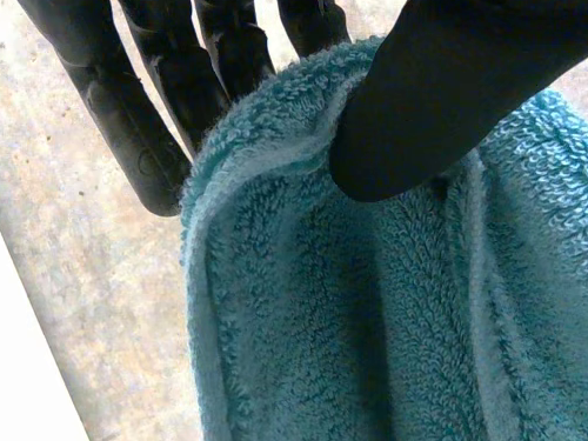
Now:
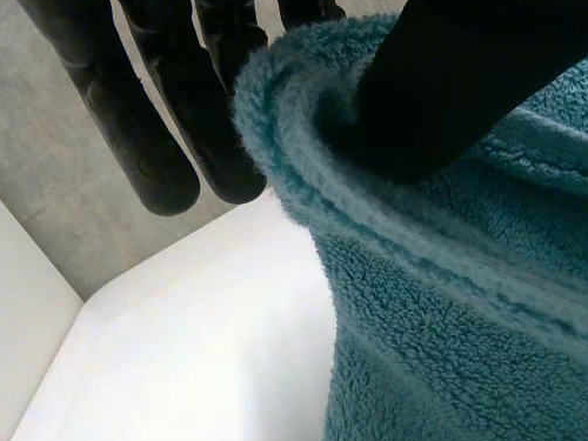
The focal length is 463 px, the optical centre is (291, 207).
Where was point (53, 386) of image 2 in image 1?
out of view
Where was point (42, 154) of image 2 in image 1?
[129, 379]
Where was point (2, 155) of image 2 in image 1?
[93, 377]
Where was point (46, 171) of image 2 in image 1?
[128, 396]
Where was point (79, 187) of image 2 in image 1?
[155, 415]
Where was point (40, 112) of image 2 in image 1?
[136, 340]
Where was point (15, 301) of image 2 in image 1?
out of view
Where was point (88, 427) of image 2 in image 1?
out of view
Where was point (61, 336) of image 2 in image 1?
out of view
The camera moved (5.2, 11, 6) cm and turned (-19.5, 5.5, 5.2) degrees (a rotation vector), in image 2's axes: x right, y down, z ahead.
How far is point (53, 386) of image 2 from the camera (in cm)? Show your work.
In image 1: out of view, so can't triangulate
Depth: about 46.2 cm
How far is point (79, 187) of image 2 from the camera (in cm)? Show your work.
In image 1: (155, 415)
Lens distortion: small
With the camera's turn undone = (155, 415) rotated by (19.5, -5.5, -5.2) degrees = (131, 261)
Parallax in y = 261 - 187 = 74 px
Pixels from centre = 261 - 207 = 54 px
Depth = (focal length * move down - pixels from centre * move ahead) / parallax = (463 * 11 - 54 * 6) / 74 = (5093 - 324) / 74 = 4769 / 74 = 64.4 cm
